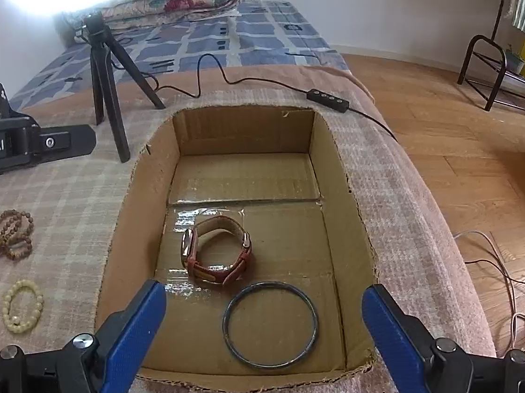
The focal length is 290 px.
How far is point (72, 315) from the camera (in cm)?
20.3
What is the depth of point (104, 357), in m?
0.064
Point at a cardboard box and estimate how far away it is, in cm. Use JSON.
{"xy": [260, 165], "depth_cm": 31.7}
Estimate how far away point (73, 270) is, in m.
0.233
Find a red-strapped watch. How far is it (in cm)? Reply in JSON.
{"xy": [218, 222], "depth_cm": 25.0}
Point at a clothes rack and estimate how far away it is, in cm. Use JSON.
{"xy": [491, 98], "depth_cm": 111.7}
